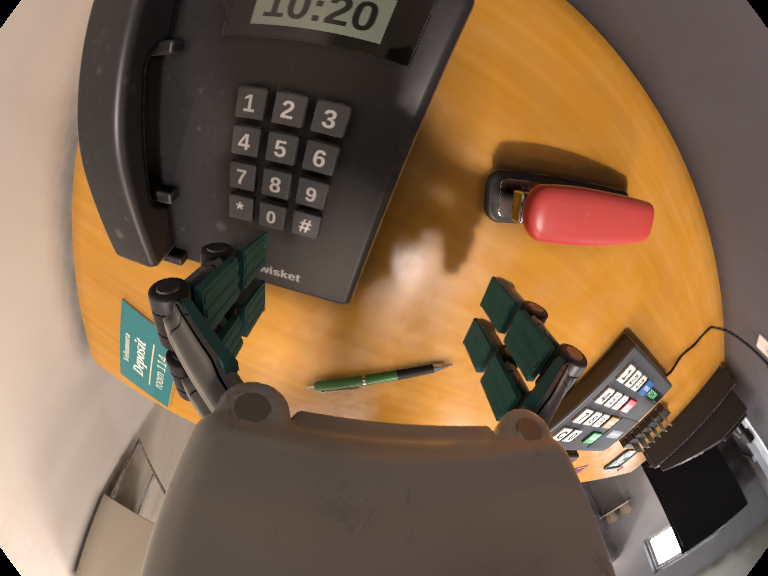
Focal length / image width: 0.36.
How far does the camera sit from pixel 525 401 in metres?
0.071

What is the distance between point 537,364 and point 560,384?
19mm

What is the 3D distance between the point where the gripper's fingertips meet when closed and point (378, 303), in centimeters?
7.0

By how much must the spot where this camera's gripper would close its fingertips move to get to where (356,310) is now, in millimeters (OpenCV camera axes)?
(-17, 15, 71)

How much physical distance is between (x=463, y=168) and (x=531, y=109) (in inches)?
2.77

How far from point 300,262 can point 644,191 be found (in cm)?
31.0

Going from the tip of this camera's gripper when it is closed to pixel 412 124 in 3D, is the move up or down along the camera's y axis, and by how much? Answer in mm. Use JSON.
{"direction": "up", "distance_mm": 76}

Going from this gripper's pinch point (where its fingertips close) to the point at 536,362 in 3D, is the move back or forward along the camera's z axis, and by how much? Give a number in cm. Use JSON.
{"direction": "back", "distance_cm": 5.1}

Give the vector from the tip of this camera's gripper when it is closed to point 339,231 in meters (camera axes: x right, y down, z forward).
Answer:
(-0.020, -0.034, 0.003)

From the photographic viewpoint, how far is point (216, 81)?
9.1cm

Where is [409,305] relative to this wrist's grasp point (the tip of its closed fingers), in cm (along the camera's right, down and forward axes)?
(2.5, 1.1, 7.1)

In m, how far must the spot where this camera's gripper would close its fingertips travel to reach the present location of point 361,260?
0.028

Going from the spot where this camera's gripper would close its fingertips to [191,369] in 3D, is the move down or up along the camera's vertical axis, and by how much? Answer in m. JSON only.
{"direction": "down", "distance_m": 0.017}

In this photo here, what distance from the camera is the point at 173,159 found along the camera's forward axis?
118 mm

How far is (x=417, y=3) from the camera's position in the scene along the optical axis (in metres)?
0.069

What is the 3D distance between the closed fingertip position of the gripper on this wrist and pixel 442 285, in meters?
0.081

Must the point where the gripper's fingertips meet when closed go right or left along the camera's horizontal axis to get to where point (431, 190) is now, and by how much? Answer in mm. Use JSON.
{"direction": "right", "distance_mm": 36}

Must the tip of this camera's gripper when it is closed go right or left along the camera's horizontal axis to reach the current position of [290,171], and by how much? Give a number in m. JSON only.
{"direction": "left", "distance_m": 0.042}

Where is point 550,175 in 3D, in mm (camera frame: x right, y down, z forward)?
(124, -84, 171)

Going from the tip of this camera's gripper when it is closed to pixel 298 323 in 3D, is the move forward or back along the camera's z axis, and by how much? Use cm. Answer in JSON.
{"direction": "forward", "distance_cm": 7.6}
